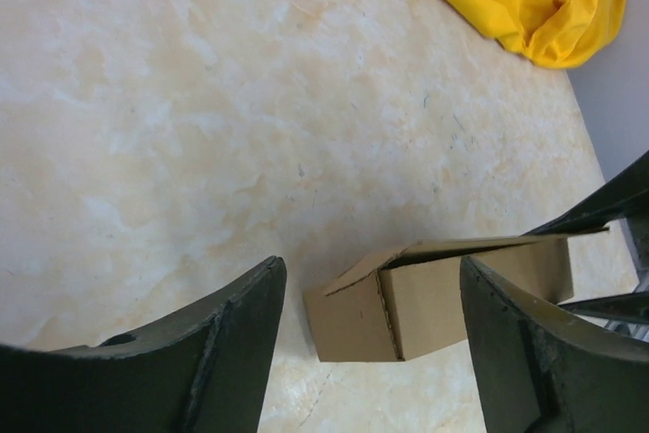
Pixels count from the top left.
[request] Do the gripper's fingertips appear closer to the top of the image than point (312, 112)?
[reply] no
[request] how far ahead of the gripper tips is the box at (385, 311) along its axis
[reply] 1.2 centimeters
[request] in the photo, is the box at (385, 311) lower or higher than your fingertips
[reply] lower
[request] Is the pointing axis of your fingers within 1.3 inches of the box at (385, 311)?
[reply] no
